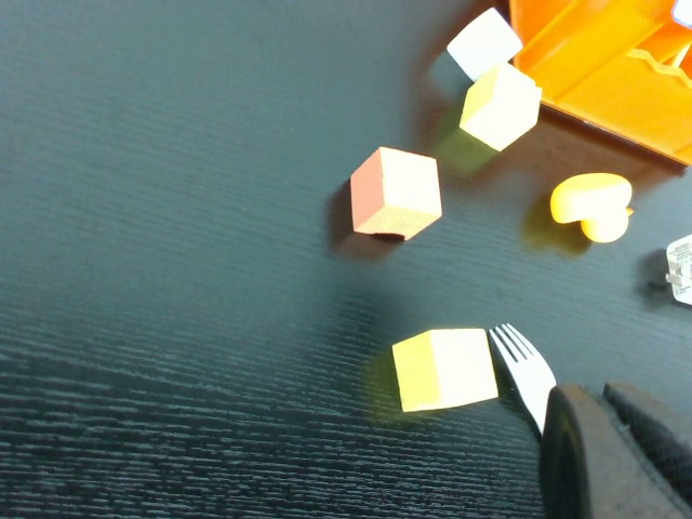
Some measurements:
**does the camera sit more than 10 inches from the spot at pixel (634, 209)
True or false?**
True

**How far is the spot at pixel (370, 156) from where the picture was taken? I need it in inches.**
16 inches

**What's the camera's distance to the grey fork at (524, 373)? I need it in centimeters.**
38 centimeters

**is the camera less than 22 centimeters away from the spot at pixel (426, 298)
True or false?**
False

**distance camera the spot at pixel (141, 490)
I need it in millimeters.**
275 millimeters

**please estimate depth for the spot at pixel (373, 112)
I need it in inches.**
16 inches

